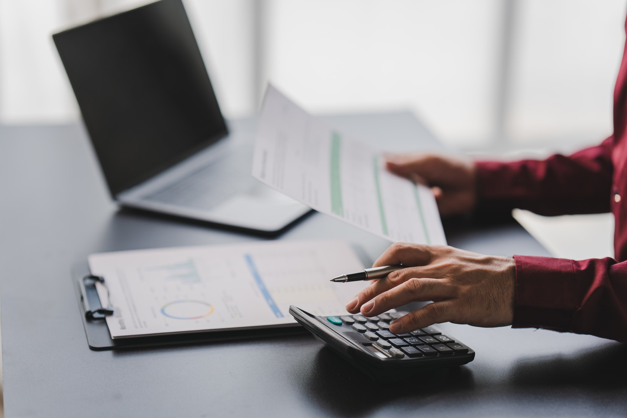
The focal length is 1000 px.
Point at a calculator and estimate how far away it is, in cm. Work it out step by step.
Location: (385, 343)
Edges: (289, 313), (470, 361)
Apparent span = sqrt((470 - 289)**2 + (361 - 313)**2) = 187 px
Physical span ~ 18.2 cm
Distance from the camera = focal length * physical span / apparent span = 1000 * 18.2 / 187 = 97.3 cm
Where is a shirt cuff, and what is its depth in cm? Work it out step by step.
Location: (544, 293)
Edges: (540, 256), (547, 329)
Apparent span = sqrt((547 - 540)**2 + (329 - 256)**2) = 73 px
Physical span ~ 7.5 cm
Distance from the camera = focal length * physical span / apparent span = 1000 * 7.5 / 73 = 102.7 cm
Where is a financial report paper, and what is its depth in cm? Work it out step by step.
Location: (223, 285)
Edges: (99, 295), (365, 282)
Apparent span = sqrt((365 - 99)**2 + (295 - 282)**2) = 266 px
Physical span ~ 29.8 cm
Distance from the camera = focal length * physical span / apparent span = 1000 * 29.8 / 266 = 112.0 cm
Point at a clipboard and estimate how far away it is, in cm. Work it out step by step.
Location: (106, 342)
Edges: (81, 317), (370, 265)
Apparent span = sqrt((370 - 81)**2 + (317 - 265)**2) = 294 px
Physical span ~ 30.4 cm
Distance from the camera = focal length * physical span / apparent span = 1000 * 30.4 / 294 = 103.4 cm
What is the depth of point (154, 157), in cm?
142.5
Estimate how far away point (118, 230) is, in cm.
129.2
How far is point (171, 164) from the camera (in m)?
1.460
